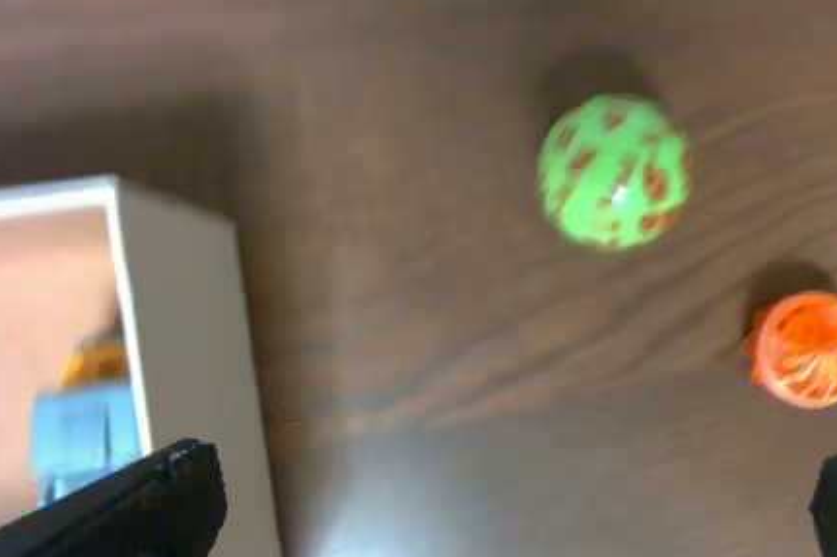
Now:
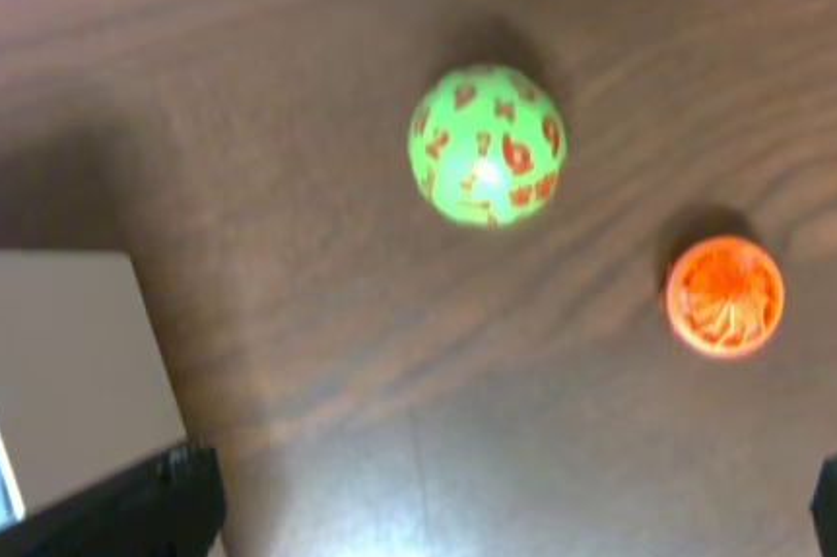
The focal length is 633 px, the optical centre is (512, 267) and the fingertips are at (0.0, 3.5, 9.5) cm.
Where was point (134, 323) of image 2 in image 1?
[229, 294]
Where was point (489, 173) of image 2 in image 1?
[627, 195]
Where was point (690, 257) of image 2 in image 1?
[785, 306]
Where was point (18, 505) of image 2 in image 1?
[142, 447]
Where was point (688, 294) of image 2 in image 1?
[780, 341]
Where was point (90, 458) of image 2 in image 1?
[195, 416]
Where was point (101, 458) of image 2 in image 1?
[203, 419]
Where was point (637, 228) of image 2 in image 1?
[729, 273]
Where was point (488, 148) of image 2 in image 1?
[633, 171]
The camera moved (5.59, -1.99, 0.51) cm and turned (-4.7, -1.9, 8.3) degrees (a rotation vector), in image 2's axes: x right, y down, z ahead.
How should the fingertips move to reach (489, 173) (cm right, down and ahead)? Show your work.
Match in image 1: (627, 195)
Lens distortion: small
With the camera's turn undone = (627, 195) rotated by (4.7, 1.9, -8.3) degrees = (635, 124)
Shift in x = 635 - 489 = 146 px
Pixels from centre = 635 - 512 = 123 px
Depth = (focal length · move right - pixels from centre · move ahead) / shift = (633 · 5.59 - 123 · 0.51) / 146 = (3538.47 - 62.73) / 146 = 3475.74 / 146 = 23.8 cm
Right of the camera = (x - centre x) · depth / focal length = (489 - 512) · 23.8 / 633 = -0.9 cm
Down from the camera = (y - centre y) · depth / focal length = (173 - 267) · 23.8 / 633 = -3.5 cm
From the fingertips = (right, down, depth) - fingertips = (-0.9, -3.5, 23.8) - (0.0, 3.5, 9.5) = (-0.9, -7.0, 14.3) cm
Between the fingers? no
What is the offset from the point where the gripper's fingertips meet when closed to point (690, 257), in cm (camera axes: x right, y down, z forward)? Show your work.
Match in image 1: (785, 306)
Lens distortion: small
With the camera's turn undone = (785, 306) rotated by (4.7, 1.9, -8.3) degrees = (810, 212)
Shift in x = 810 - 690 = 120 px
Pixels from centre = 810 - 512 = 298 px
Depth = (focal length · move right - pixels from centre · move ahead) / shift = (633 · 5.59 - 298 · 0.51) / 120 = (3538.47 - 151.98) / 120 = 3386.49 / 120 = 28.2 cm
Right of the camera = (x - centre x) · depth / focal length = (690 - 512) · 28.2 / 633 = 7.9 cm
Down from the camera = (y - centre y) · depth / focal length = (257 - 267) · 28.2 / 633 = -0.4 cm
From the fingertips = (right, down, depth) - fingertips = (7.9, -0.4, 28.2) - (0.0, 3.5, 9.5) = (7.9, -3.9, 18.7) cm
Between the fingers? no
